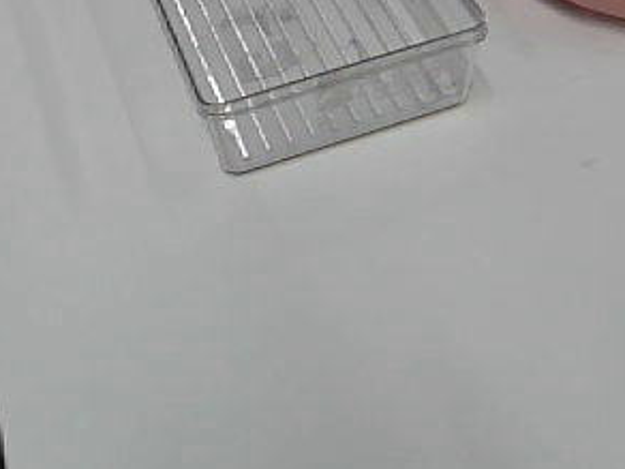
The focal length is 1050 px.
The estimated depth of pixel (93, 335) from the camera is 43 cm.
Out of pixel (352, 352) and pixel (206, 31), the one further from the camera is pixel (206, 31).
Relative to the camera, pixel (587, 296) sits at a depth of 42 cm.
The actual distance between pixel (587, 296) and pixel (593, 180) is close to 6 cm.
The depth of pixel (538, 178) is 46 cm.
The distance from the camera to pixel (593, 180) is 46 cm.
From where the picture was taken, pixel (399, 187) is about 47 cm away.
